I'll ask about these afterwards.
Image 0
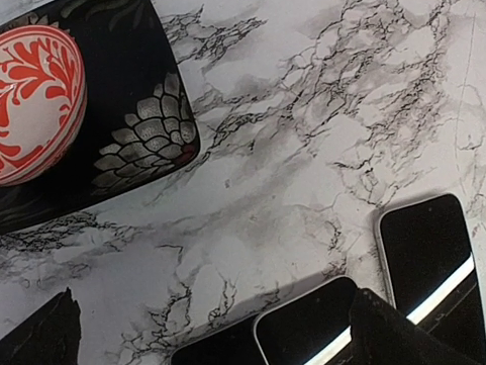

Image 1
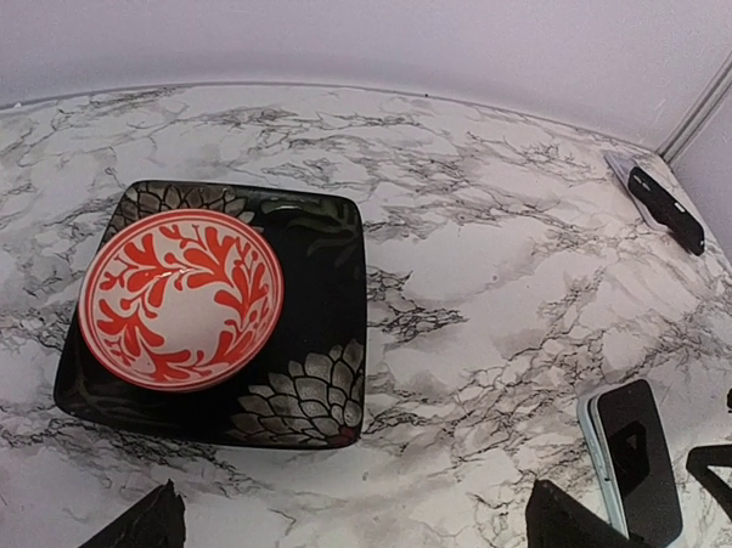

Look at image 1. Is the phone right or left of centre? right
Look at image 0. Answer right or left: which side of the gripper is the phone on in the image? right
